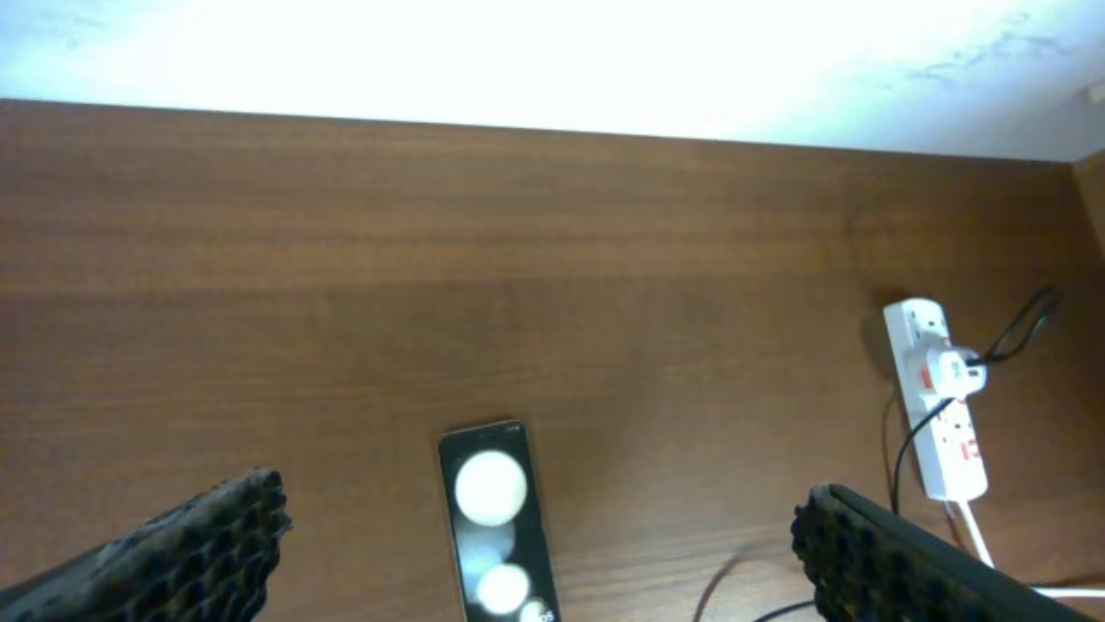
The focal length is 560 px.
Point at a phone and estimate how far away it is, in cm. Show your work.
Pixel: (505, 569)
Opposite edges: (452, 535), (540, 519)
Size in the image = sqrt((540 - 452)**2 + (535 - 519)**2) = 89 px
True size ~ 6.9 cm
Distance from the camera = focal length * true size / size in the image = 560 * 6.9 / 89 = 43.4 cm
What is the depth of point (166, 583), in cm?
6.8
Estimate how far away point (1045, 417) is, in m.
0.652
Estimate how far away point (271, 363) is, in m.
0.414
